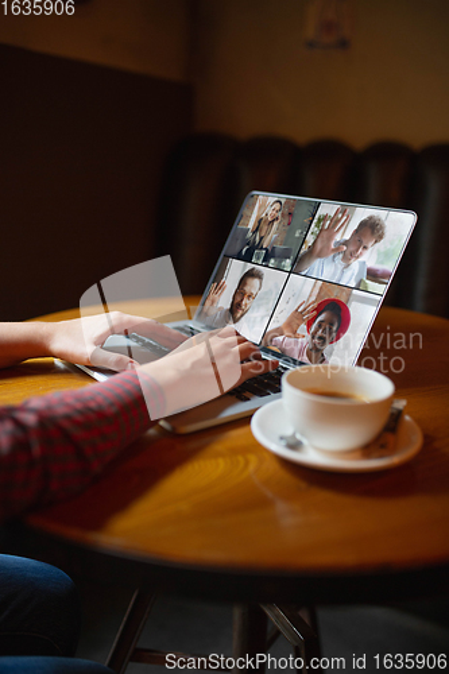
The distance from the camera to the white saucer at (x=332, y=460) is 56.7 cm.
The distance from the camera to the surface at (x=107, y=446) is 56.2 cm.
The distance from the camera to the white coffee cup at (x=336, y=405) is 54.7 cm.
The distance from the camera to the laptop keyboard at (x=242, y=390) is 69.8 cm.
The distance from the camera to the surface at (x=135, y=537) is 51.0 cm.
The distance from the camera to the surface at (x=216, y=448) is 61.0 cm.
